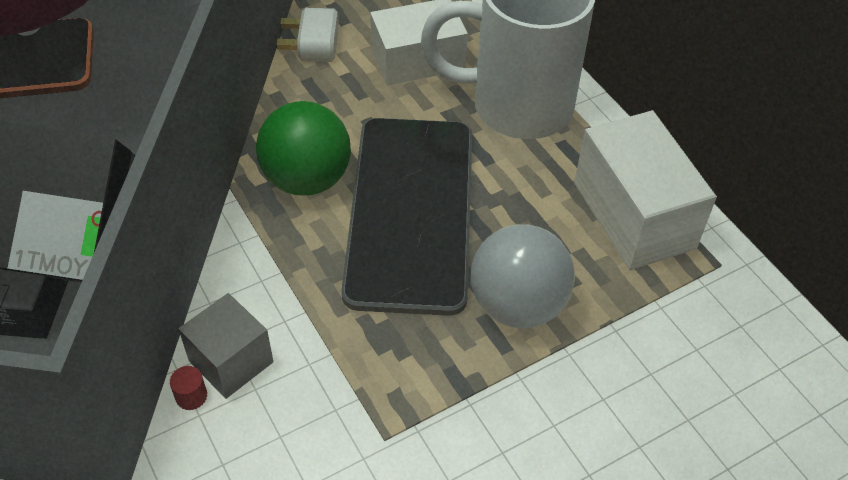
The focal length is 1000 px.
What's the depth of the spot at pixel (594, 37) in this frame (cm)? No need to be exact. Leave out the unit.
125
What's the range from the camera to the mug at (519, 61) (cm)? No need to be exact. Leave out the unit.
60
Looking at this photo, what's the depth of the phone at (410, 218) (cm)? No need to be exact. Leave out the unit.
60
Quick sanity check: the cube at (227, 345) more than 80 centimetres out from the camera? Yes or no?
No
Let me know the depth of the block at (405, 41). Give it in cm. No need to be exact. Leave out the unit.
66
Is the spot at pixel (4, 345) farther from the camera than the spot at pixel (417, 124)? Yes or no?
No
